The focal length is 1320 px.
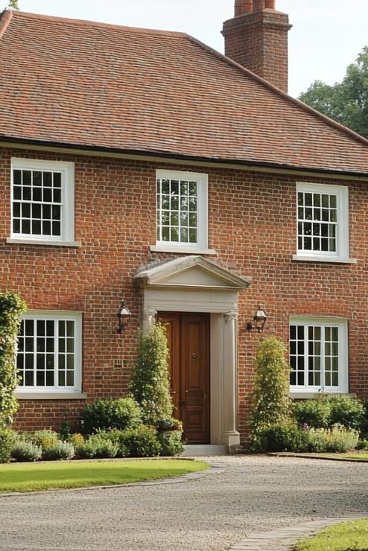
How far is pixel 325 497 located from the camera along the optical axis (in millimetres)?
16214

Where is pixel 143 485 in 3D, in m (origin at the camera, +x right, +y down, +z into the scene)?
(-0.56, 2.88, 18.18)

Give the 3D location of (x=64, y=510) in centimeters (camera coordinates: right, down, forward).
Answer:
(-136, 268, 1506)

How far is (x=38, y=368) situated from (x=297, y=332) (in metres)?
5.99

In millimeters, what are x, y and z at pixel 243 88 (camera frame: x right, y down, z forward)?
(1291, -4088, 28942)

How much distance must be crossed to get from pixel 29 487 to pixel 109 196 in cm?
884

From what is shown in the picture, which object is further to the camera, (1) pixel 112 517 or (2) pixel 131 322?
(2) pixel 131 322

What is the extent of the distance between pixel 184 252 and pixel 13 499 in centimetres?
1038

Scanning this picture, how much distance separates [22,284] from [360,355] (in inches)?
307

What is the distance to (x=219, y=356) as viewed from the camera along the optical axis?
2617 centimetres

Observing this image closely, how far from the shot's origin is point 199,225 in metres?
26.3

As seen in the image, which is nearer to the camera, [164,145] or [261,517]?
[261,517]

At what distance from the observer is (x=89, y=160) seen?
82.0ft

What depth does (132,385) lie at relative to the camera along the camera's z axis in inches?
975

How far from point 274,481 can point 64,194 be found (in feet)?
27.2

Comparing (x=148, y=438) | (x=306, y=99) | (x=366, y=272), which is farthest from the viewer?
(x=306, y=99)

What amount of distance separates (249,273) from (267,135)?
10.0 feet

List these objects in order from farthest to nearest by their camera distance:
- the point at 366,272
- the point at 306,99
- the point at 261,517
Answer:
1. the point at 306,99
2. the point at 366,272
3. the point at 261,517

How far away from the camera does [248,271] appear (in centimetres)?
2666

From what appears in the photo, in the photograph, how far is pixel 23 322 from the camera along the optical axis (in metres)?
24.3

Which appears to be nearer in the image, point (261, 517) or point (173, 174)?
point (261, 517)

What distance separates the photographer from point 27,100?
2488 centimetres

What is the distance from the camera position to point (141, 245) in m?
25.6
